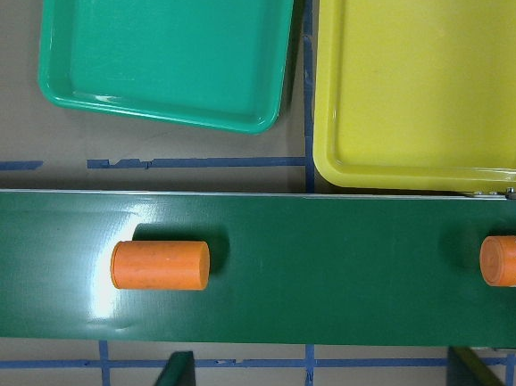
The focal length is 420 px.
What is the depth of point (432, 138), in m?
0.454
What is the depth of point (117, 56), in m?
0.447
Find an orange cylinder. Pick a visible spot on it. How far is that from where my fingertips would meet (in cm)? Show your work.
Where the fingertips would meet: pixel (318, 357), depth: about 16.0 cm
Orange cylinder: pixel (175, 266), depth: about 37.2 cm
Forward = object depth - fingertip depth = 37.2 - 16.0 = 21.2 cm
Right of the fingertips: about -11.2 cm
Down from the fingertips: about -0.6 cm
Total distance = sqrt(forward^2 + right^2 + down^2) = sqrt(21.2^2 + (-11.2)^2 + (-0.6)^2) = 24.0 cm
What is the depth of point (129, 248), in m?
0.379
